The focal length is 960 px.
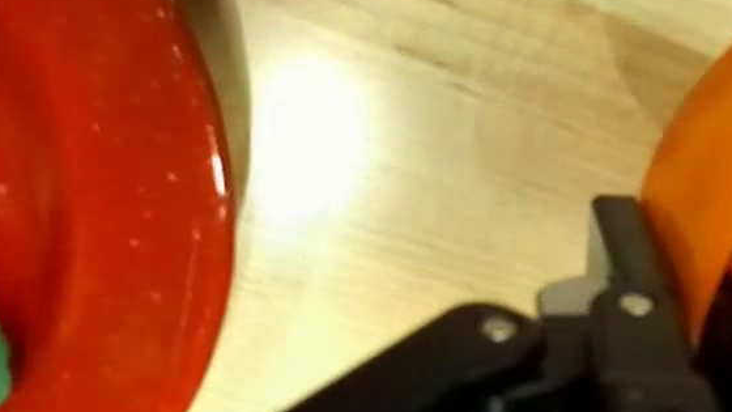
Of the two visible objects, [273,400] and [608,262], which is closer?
[608,262]

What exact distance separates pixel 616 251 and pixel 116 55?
0.347 feet

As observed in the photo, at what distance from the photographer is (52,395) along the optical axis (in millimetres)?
245

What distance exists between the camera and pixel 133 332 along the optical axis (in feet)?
0.758

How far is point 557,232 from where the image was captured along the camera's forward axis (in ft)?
0.774

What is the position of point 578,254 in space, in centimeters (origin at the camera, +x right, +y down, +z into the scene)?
(5.4, 1.2, 23.9)

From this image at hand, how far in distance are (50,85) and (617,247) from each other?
12.0cm

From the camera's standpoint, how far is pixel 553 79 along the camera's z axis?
21.4 cm

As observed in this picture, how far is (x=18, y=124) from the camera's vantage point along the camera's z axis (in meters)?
0.216

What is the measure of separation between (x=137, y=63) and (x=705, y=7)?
121 mm

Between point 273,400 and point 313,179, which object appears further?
point 273,400

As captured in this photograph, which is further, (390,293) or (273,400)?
(273,400)

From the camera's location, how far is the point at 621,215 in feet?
0.508

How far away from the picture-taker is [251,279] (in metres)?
0.245

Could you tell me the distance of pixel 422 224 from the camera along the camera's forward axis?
0.771 feet

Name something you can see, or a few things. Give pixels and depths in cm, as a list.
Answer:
- wooden counter [463,118]: 21.9 cm
- red plate [148,236]: 21.6 cm

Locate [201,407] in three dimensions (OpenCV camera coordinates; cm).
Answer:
(-4.3, 5.4, 26.9)

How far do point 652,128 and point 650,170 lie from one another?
6.6 centimetres
